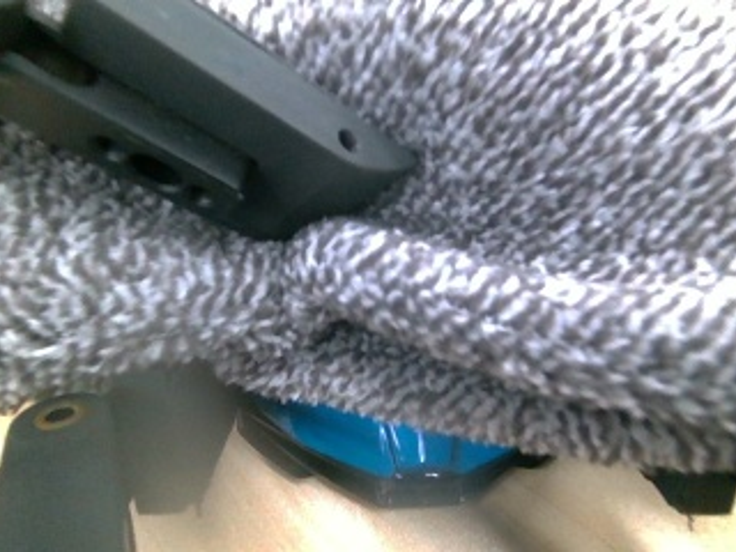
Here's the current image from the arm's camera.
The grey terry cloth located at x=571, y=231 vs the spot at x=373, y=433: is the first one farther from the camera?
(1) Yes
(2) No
(2) No

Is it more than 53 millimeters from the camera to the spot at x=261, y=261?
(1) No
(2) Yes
(2) Yes

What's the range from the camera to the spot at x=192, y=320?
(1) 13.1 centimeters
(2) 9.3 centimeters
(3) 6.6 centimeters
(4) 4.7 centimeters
(3) 6.6 centimeters

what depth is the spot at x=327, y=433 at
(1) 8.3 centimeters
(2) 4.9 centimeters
(1) 8.3 centimeters

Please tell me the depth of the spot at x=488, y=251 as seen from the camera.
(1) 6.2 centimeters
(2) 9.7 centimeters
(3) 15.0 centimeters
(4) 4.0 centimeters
(1) 6.2 centimeters

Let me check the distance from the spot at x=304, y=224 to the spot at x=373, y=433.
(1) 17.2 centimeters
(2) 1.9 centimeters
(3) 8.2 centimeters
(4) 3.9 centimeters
(4) 3.9 centimeters

